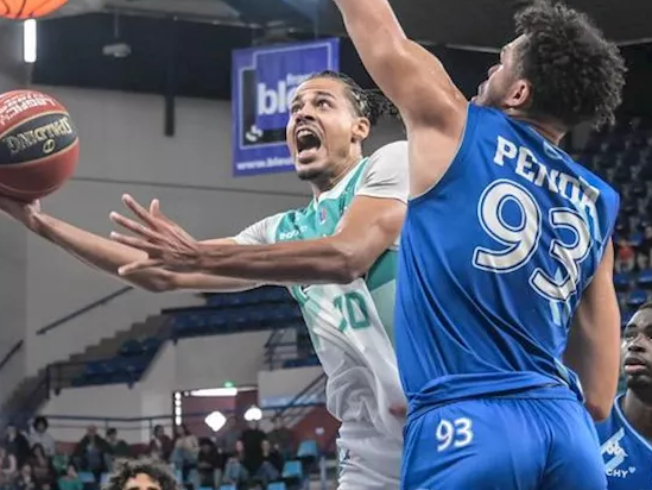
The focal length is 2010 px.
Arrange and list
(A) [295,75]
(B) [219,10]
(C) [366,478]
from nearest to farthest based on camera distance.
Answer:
(C) [366,478] → (A) [295,75] → (B) [219,10]

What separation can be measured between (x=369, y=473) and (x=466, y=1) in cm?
2598

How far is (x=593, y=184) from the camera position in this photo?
5155mm

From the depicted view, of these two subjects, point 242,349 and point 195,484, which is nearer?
point 195,484

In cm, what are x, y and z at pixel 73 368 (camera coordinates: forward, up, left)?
(3311, -200, 413)

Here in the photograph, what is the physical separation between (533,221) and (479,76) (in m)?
30.6

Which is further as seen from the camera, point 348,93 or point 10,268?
point 10,268

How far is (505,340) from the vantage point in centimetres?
484

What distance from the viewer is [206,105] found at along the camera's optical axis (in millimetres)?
35212

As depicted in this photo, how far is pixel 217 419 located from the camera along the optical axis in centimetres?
2920

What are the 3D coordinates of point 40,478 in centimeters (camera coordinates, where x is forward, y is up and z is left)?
(2726, -313, 382)

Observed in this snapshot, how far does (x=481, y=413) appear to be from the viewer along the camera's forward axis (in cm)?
474

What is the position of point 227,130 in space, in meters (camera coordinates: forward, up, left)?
(35.31, 2.01, 1.73)

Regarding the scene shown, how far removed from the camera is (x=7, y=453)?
28628 millimetres

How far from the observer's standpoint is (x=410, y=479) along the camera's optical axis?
15.8 feet

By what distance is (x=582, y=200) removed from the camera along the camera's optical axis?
509 cm

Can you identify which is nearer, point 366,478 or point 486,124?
point 486,124

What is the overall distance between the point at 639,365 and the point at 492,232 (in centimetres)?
193

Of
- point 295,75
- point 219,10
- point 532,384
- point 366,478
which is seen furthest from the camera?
point 219,10

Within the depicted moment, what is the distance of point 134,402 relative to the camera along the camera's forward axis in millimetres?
31515

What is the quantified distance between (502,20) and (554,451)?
1135 inches

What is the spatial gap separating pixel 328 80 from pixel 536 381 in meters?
2.07

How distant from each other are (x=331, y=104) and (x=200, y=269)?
1.83 m
